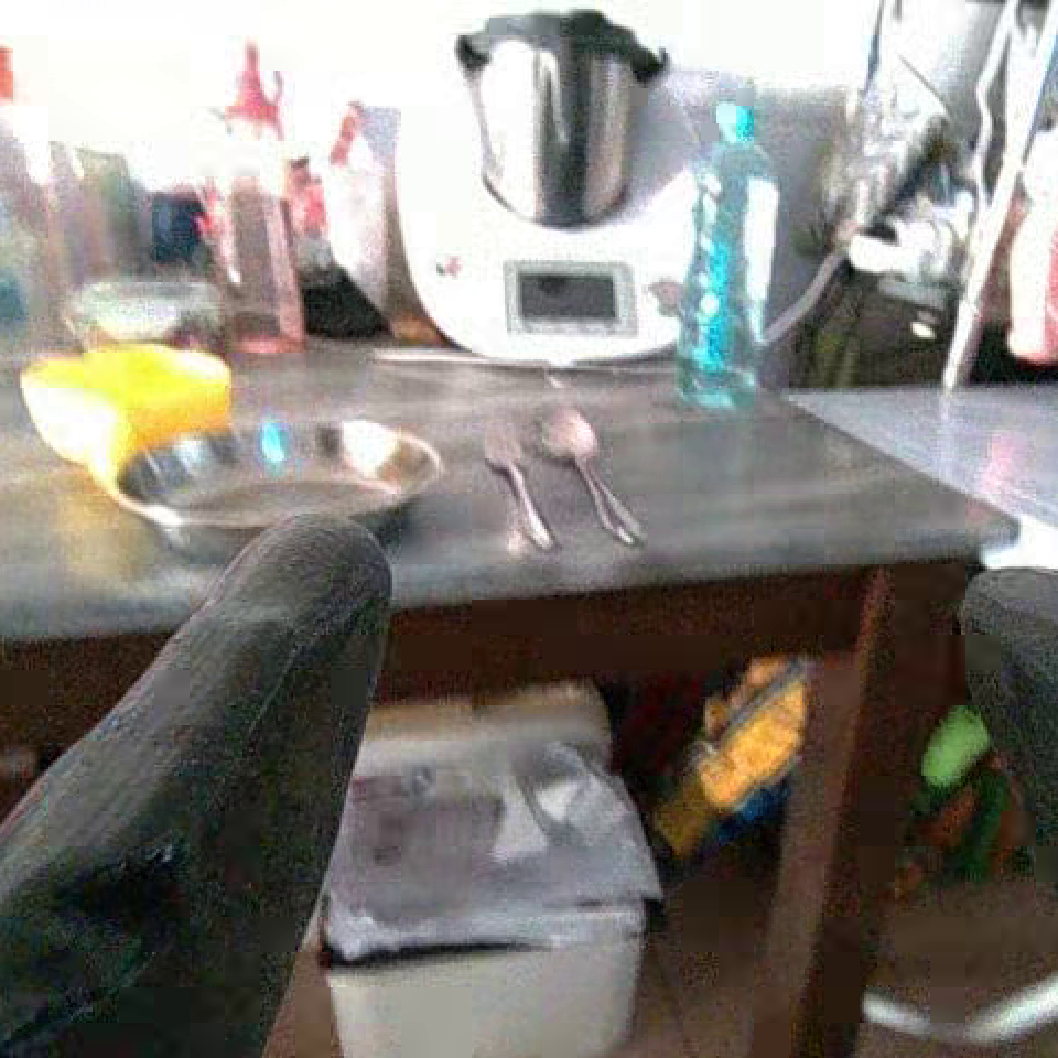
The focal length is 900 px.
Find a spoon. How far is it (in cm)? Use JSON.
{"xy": [565, 435], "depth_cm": 60.6}
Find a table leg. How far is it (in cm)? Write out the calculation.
Location: (880, 695)
Edge pixels: (792, 799), (905, 819)
Size in the image = √((905 − 792)² + (819 − 799)²) = 115 px
Real size ≈ 8.0 cm
Distance from the camera = focal length × real size ÷ size in the image = 900 × 8.0 ÷ 115 = 62.6 cm
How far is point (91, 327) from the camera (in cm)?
69.5
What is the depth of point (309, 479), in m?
0.512
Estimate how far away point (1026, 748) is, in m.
0.089
